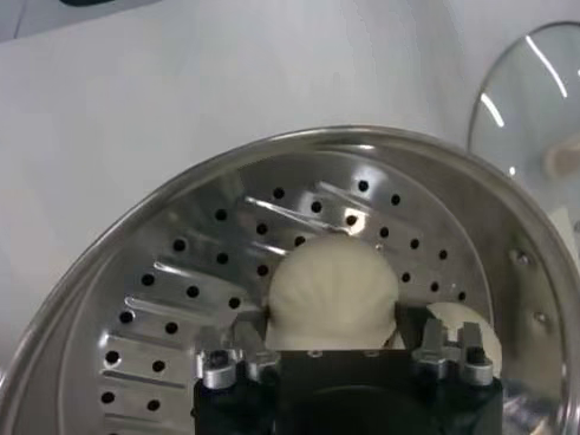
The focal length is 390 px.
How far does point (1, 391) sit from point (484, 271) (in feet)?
0.89

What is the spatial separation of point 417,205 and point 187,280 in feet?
0.50

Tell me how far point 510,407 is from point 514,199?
0.518 ft

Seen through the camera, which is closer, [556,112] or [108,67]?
[108,67]

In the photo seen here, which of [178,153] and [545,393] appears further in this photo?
[178,153]

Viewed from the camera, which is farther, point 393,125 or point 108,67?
point 393,125

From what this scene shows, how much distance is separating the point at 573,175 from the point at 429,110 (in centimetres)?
22.2

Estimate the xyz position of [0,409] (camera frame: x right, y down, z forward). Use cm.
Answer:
(-10.5, 7.0, 14.8)

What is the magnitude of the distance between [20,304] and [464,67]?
0.49 meters

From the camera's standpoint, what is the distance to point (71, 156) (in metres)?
0.34

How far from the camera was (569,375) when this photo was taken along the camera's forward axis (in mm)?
221

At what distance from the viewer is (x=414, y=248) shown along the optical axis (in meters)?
0.26

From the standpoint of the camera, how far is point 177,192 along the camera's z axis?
153 mm

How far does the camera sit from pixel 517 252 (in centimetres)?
23.1

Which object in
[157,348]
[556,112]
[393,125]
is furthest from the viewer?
[556,112]

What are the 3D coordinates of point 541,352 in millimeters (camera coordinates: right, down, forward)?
(161, 87, 237)

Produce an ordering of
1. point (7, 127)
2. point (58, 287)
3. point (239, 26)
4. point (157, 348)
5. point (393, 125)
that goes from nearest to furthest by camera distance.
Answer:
point (58, 287), point (157, 348), point (7, 127), point (239, 26), point (393, 125)

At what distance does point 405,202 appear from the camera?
0.826 ft

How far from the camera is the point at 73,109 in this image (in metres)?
0.34

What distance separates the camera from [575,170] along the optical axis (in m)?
0.47

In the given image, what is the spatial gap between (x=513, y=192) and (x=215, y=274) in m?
0.17

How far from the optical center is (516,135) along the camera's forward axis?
45.2 centimetres

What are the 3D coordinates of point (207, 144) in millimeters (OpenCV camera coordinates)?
(-76, -67, 368)
